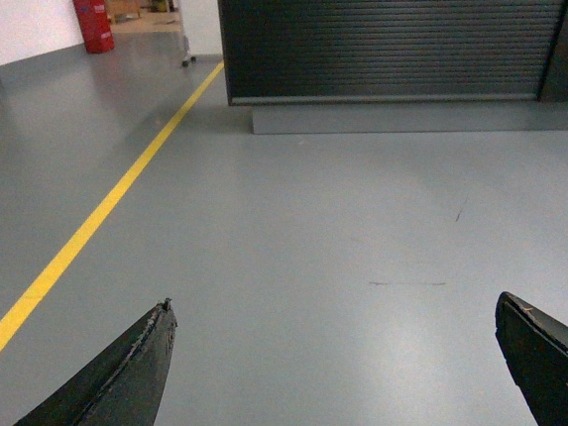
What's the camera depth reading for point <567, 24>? 1.51 m.
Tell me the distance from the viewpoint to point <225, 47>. 1.62 m.
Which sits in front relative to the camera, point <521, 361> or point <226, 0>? Point <521, 361>.
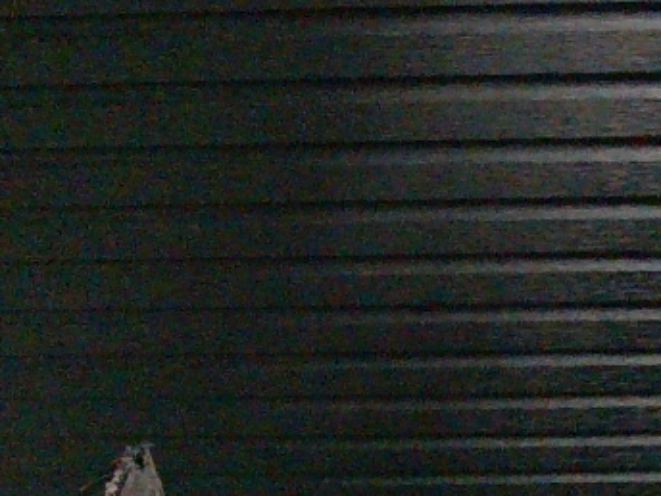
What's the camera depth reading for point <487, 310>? 0.30 m.
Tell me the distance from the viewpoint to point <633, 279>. 0.29 m.
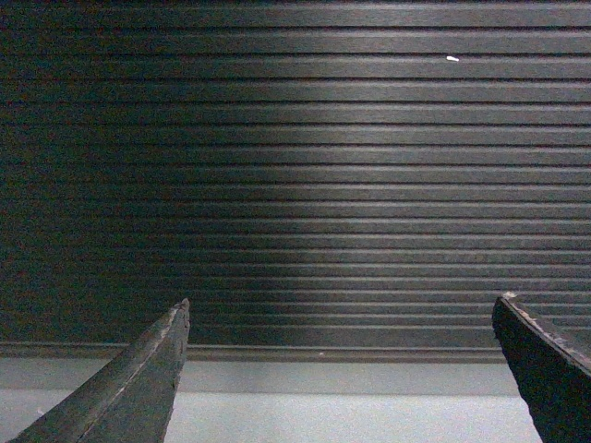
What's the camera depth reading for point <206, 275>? 0.47 m.
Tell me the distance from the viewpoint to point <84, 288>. 0.48 m.
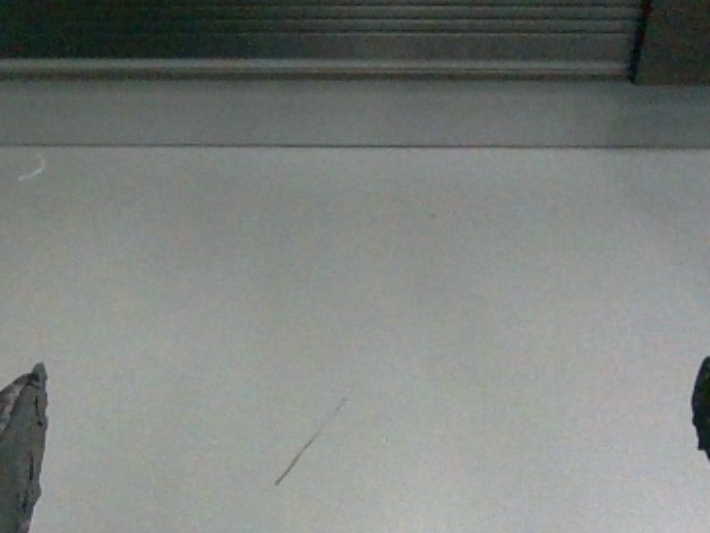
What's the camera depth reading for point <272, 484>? 0.85 m.
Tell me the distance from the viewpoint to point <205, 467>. 0.86 m.
